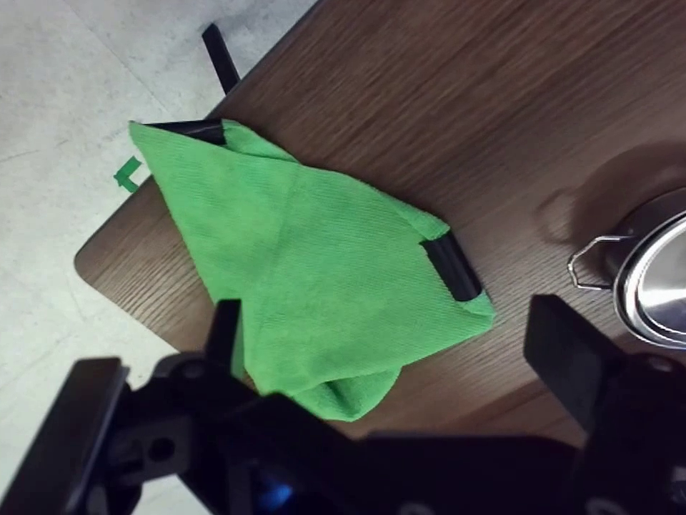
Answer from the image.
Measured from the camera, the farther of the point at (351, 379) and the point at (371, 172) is the point at (351, 379).
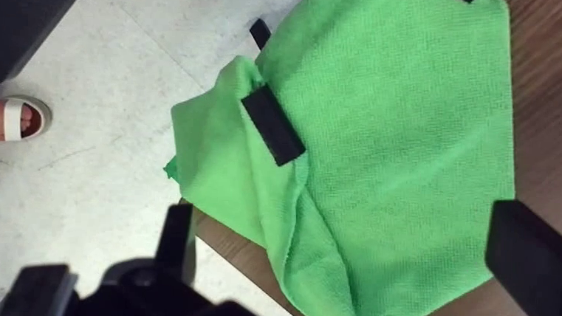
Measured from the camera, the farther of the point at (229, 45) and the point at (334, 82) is the point at (229, 45).
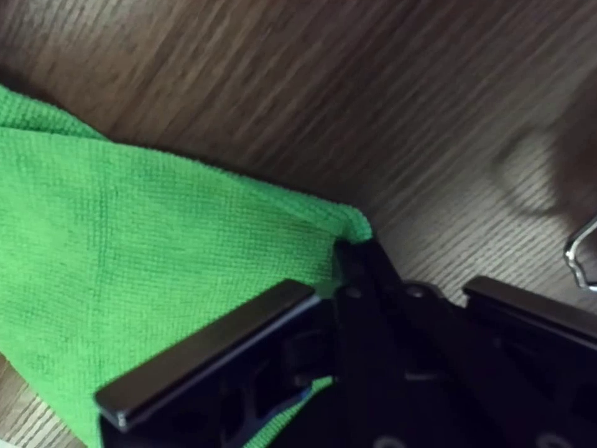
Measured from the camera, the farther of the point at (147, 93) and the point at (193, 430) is the point at (147, 93).
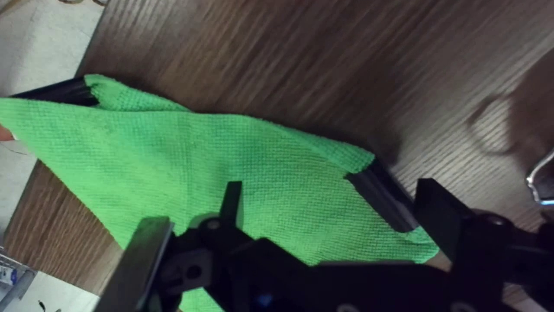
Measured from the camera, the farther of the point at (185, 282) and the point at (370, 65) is the point at (370, 65).
